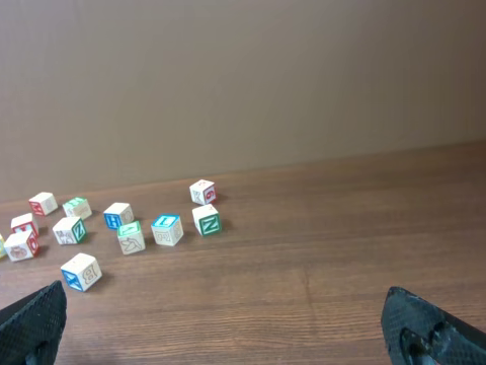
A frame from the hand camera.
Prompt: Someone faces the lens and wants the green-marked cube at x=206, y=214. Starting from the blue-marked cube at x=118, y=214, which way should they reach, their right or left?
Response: left

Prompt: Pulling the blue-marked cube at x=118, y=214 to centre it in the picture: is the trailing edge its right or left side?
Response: left

